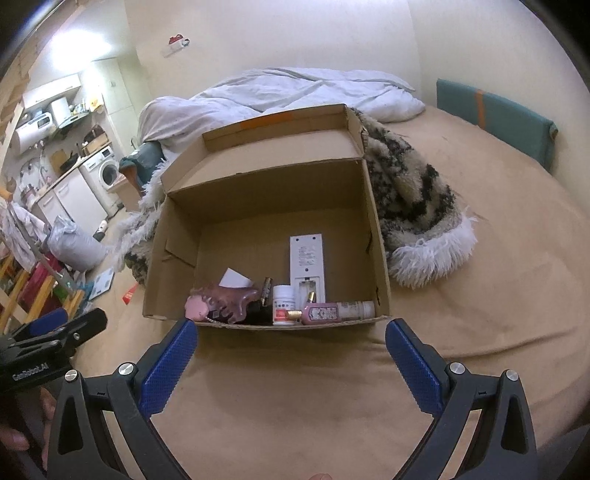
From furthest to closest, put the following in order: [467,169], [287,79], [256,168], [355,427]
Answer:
[287,79] > [467,169] > [256,168] > [355,427]

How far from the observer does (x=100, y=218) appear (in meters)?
2.026

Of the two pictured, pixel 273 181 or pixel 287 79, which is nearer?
pixel 273 181

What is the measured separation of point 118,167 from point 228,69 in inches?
83.54

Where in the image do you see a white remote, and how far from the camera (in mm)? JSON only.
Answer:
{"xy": [305, 259], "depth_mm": 300}

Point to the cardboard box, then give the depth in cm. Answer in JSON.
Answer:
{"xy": [373, 222], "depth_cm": 22.7}

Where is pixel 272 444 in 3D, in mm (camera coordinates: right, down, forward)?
(-23, 205, 183)

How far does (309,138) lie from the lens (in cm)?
33.3

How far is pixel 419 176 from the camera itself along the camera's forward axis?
0.292m

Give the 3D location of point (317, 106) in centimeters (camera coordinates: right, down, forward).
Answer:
(4.3, -27.1, 34.7)

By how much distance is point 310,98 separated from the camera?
879 millimetres

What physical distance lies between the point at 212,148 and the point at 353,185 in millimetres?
306

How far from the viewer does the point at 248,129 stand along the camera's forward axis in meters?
0.387

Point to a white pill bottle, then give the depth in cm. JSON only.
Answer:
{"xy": [284, 305], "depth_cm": 25.7}

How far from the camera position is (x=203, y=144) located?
40.0 cm

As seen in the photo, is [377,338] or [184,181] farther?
[184,181]

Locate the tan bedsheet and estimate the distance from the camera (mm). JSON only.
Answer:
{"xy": [295, 399], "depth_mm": 219}

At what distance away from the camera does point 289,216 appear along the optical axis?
1.166 feet

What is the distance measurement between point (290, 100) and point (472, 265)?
1088 millimetres

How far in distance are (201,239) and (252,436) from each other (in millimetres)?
319

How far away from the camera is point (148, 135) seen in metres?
0.531
